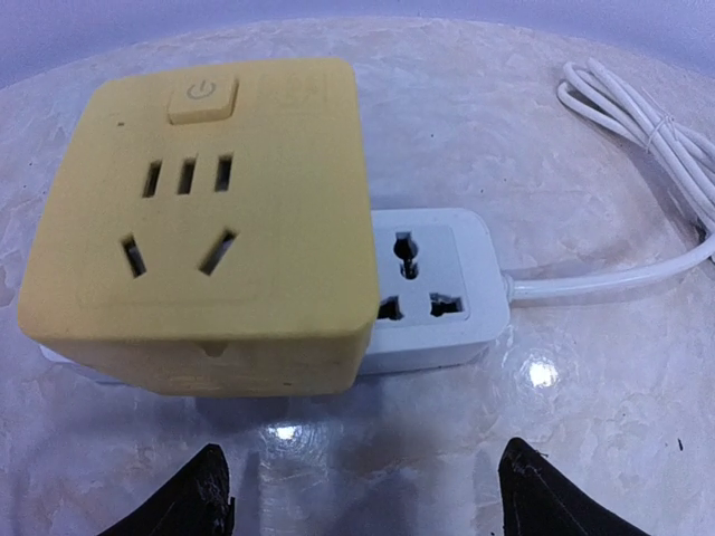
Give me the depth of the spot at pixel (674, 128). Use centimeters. ~16.8 cm.
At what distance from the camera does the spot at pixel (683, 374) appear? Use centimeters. ~14.2 cm.
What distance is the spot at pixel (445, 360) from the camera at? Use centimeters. ~13.0 cm.
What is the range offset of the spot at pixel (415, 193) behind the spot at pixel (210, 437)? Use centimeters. ~5.2 cm.
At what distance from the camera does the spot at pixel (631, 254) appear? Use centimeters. ~17.0 cm.
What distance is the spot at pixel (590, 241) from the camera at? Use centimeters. ~17.1 cm.
